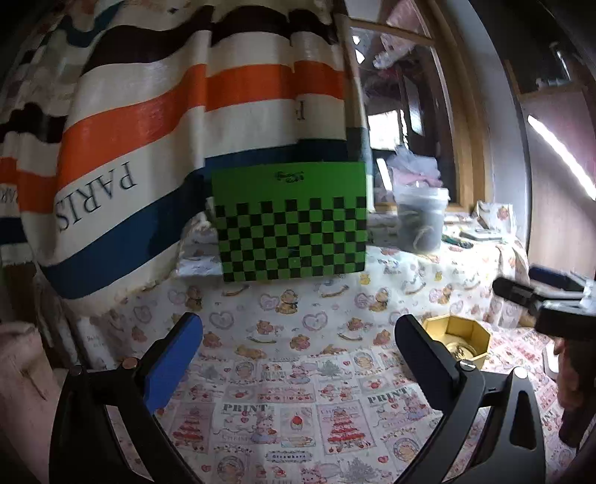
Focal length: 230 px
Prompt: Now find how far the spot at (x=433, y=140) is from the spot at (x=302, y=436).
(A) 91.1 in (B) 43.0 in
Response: B

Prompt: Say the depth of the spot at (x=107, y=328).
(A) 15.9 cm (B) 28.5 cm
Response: B

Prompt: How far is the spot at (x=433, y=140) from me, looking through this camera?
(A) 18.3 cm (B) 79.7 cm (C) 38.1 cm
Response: B

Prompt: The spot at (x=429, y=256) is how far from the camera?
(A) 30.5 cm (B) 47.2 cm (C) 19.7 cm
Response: A

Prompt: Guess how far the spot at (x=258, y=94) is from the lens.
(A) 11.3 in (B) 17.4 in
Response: A

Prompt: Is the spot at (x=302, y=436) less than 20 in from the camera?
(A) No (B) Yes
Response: B

